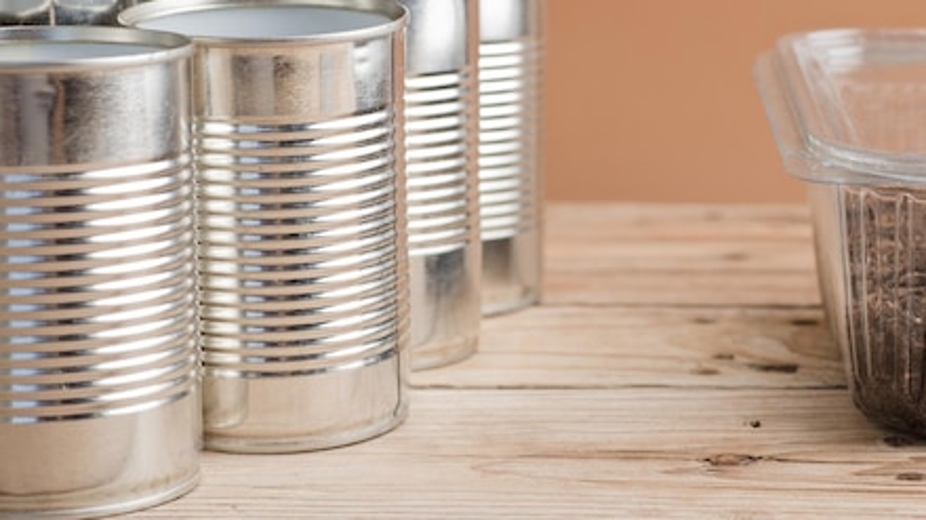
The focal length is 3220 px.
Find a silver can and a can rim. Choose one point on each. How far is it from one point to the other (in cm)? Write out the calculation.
Silver can: pixel (297, 213), depth: about 81.8 cm
Can rim: pixel (270, 1), depth: about 85.9 cm
Difference in the image plane: about 5.8 cm
Depth difference = 85.9 - 81.8 = 4.1 cm
Distance = sqrt(difference in the image plane^2 + depth difference^2) = sqrt(5.8^2 + 4.1^2) = 7.1 cm
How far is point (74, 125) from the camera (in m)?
0.759
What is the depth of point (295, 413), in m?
0.838
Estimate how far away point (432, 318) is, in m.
0.914
